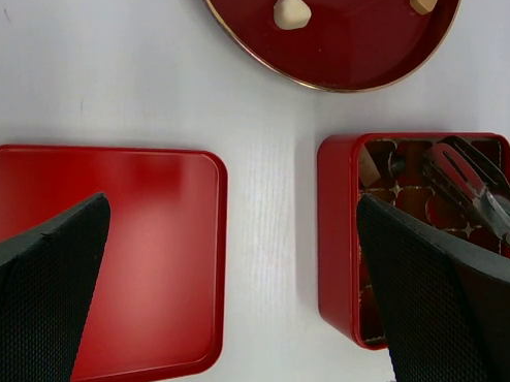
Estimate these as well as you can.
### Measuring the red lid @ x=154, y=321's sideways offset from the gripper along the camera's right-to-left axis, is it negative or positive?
positive

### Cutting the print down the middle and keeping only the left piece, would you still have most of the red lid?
yes

